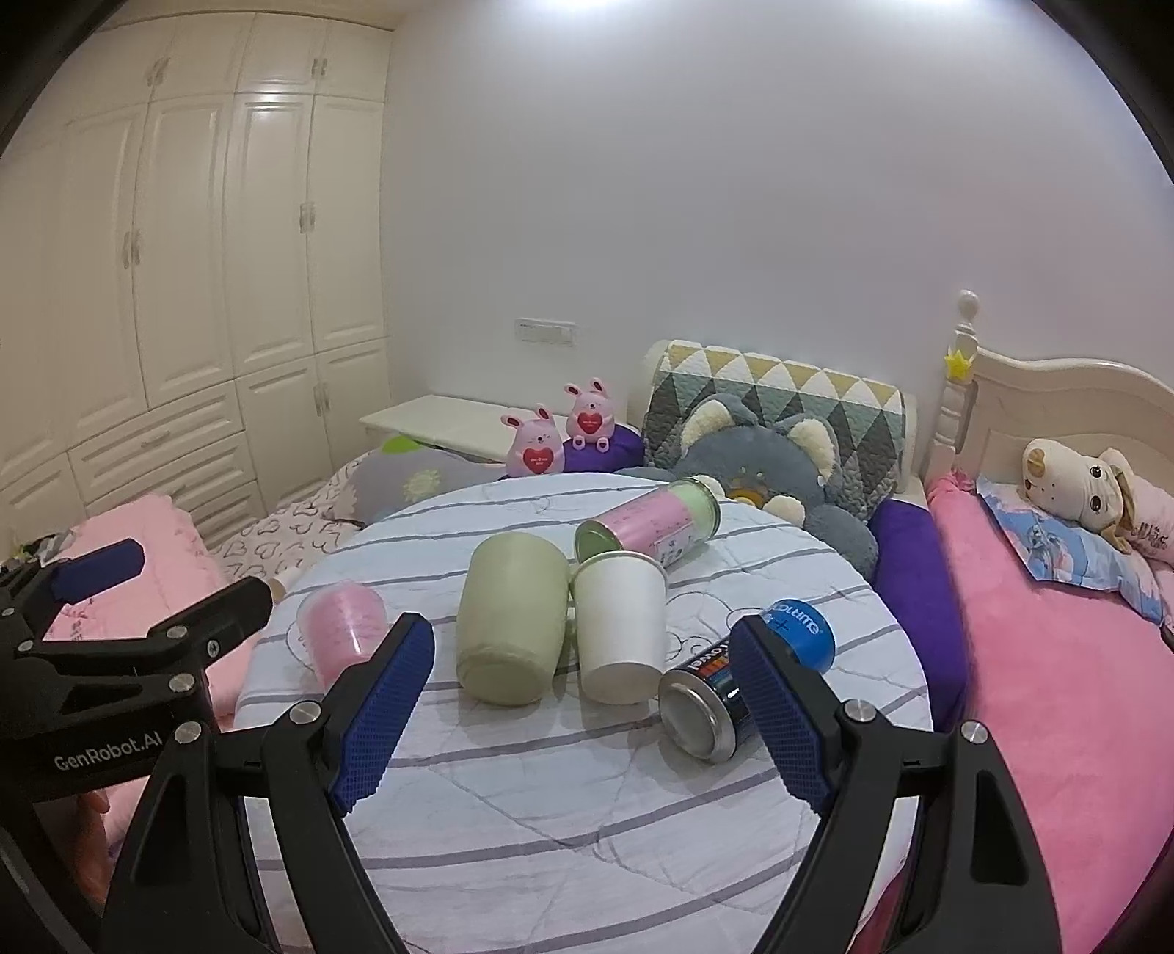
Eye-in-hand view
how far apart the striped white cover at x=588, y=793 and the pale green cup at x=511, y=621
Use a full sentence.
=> The estimated distance from the pale green cup at x=511, y=621 to the striped white cover is 11.2 cm.
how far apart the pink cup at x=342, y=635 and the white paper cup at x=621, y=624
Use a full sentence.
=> The estimated distance from the white paper cup at x=621, y=624 to the pink cup at x=342, y=635 is 17.4 cm.
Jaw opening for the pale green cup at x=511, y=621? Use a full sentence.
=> The pale green cup at x=511, y=621 has a width of 7.1 cm.
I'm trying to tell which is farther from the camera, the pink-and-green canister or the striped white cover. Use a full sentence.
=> Between the pink-and-green canister and the striped white cover, the object deeper in the scene is the pink-and-green canister.
